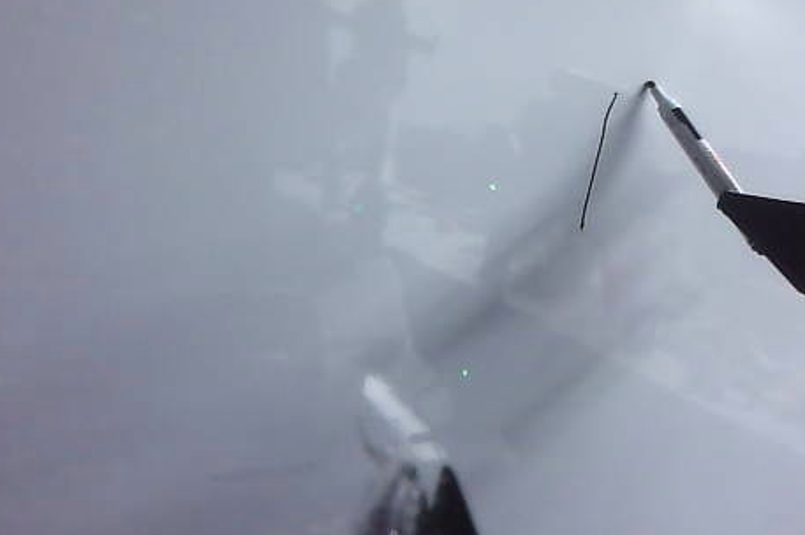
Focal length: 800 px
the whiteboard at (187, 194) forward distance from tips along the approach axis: 29.2 cm.
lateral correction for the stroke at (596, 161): Right: 6.8 cm.
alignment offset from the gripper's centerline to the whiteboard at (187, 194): Left: 15.6 cm; down: 12.9 cm.
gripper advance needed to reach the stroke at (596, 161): 40.1 cm.
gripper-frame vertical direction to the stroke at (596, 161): Down.
